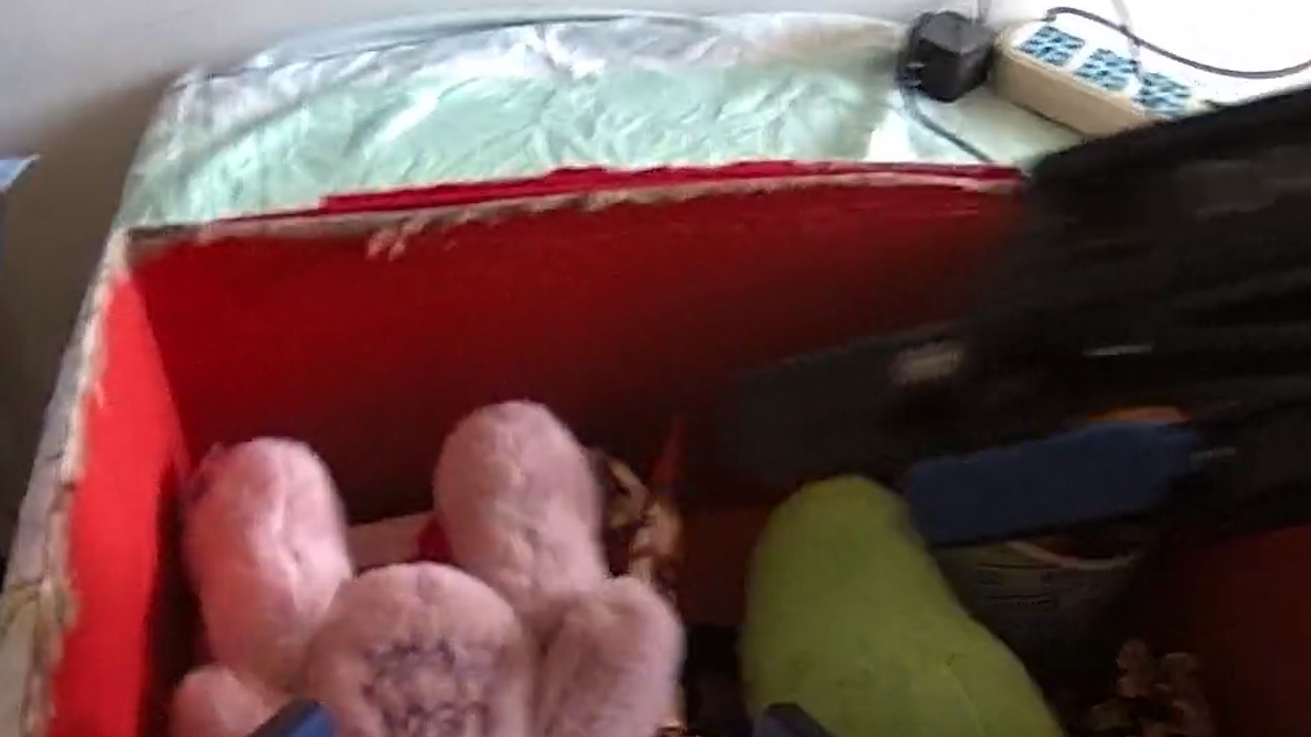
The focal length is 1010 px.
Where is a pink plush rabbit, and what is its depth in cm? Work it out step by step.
Pixel: (443, 701)
Endpoints: (174, 727), (672, 693)
Size in the image = √((672 − 174)² + (727 − 693)²) = 499 px
Actual size ≈ 9.4 cm
Distance from the camera = focal length × actual size / size in the image = 1010 × 9.4 / 499 = 19.0 cm
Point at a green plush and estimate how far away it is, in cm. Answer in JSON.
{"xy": [904, 646], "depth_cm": 21.4}
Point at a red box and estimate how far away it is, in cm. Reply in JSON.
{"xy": [524, 281], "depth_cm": 23.5}
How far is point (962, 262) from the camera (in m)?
0.256
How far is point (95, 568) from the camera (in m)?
0.163
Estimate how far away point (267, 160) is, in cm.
45.8
